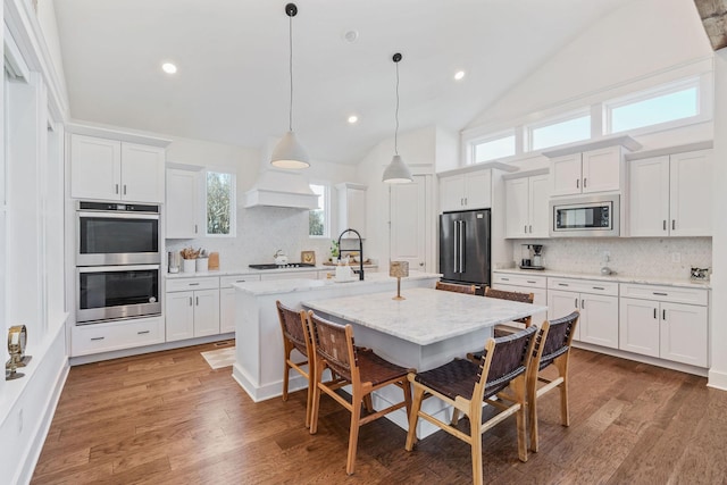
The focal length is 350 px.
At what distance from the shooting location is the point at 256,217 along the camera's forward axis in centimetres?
556

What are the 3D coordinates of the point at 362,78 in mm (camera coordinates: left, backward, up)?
(7, -4551, 2140)

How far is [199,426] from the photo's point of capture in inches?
97.7

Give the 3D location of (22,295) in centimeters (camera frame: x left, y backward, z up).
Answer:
(235, -239, -37)

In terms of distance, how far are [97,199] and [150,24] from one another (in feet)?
6.16

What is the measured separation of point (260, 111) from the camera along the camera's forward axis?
478 centimetres

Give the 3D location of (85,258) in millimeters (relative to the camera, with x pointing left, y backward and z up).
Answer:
(2948, -3691, -169)

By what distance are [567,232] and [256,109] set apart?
4391mm

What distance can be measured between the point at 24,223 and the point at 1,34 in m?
1.33

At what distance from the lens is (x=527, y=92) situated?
17.3ft

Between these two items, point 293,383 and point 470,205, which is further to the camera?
point 470,205

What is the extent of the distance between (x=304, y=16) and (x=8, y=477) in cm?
402

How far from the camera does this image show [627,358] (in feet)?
12.7

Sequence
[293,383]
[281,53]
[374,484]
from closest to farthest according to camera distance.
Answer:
[374,484] < [293,383] < [281,53]

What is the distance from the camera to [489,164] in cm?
502

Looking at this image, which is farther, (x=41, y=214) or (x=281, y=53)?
(x=281, y=53)

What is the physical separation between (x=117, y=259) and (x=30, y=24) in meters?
2.47

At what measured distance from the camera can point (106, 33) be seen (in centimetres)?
330

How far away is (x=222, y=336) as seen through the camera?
15.3 ft

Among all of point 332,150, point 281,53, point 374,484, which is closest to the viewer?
point 374,484

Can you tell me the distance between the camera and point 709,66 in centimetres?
378

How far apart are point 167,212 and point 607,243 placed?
5676 mm
